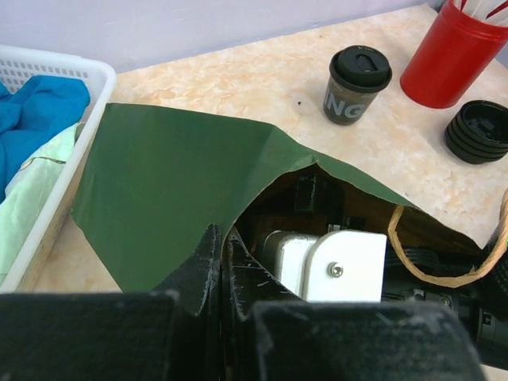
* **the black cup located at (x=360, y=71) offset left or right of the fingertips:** right: 7.6 inches
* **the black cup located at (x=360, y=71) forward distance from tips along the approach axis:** 13.9 inches
